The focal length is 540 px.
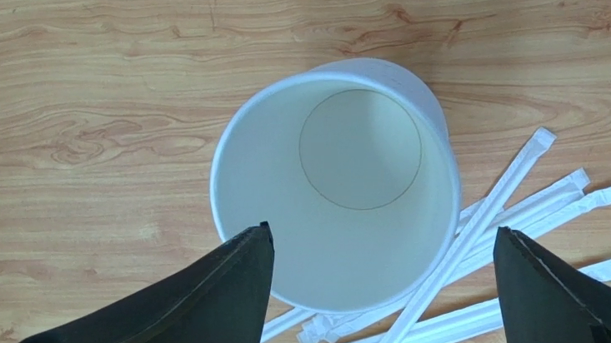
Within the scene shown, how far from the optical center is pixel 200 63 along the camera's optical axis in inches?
15.87

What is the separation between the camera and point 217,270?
0.367ft

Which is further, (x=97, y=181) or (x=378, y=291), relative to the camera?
(x=97, y=181)

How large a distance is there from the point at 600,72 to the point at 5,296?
510mm

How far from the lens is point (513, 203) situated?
14.20 inches

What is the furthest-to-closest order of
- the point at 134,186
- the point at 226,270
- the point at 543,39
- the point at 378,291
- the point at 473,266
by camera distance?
1. the point at 134,186
2. the point at 473,266
3. the point at 543,39
4. the point at 378,291
5. the point at 226,270

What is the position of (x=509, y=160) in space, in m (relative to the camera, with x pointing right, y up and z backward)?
(0.141, 0.008, -0.357)

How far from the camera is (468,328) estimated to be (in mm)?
386

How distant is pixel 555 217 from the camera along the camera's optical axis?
13.80 inches

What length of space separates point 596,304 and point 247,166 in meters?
0.16

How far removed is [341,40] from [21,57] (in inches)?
9.81

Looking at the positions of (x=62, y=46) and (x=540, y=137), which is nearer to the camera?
(x=540, y=137)

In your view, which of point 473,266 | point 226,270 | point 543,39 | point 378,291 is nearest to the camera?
point 226,270

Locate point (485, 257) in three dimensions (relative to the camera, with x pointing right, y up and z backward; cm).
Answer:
(12.9, -6.2, -37.2)

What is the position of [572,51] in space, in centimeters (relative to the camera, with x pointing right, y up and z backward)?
(17.4, 7.9, -32.9)

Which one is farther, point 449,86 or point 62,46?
point 62,46

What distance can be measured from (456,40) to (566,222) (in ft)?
0.49

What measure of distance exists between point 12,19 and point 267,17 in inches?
7.82

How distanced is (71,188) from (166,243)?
8.8 cm

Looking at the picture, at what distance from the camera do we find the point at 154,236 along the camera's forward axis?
44.7 cm

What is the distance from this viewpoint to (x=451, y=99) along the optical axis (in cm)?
35.8

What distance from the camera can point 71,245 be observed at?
18.50 inches

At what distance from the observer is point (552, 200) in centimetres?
34.9
